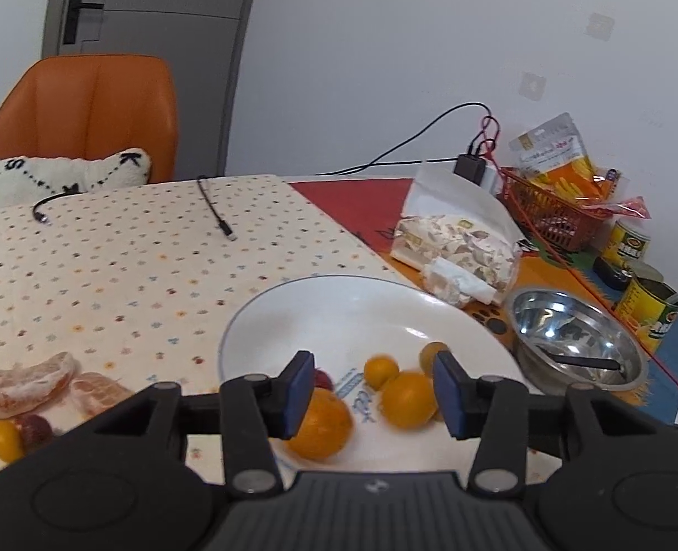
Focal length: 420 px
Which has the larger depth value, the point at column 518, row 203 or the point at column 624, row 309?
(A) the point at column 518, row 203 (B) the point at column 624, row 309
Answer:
(A)
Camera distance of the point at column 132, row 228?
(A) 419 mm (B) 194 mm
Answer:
(A)
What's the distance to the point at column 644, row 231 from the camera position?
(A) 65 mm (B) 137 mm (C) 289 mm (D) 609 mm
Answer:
(D)
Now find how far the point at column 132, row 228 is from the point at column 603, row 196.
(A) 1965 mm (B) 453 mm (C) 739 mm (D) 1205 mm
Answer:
(C)
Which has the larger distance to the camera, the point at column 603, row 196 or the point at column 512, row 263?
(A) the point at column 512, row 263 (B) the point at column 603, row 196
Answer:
(B)
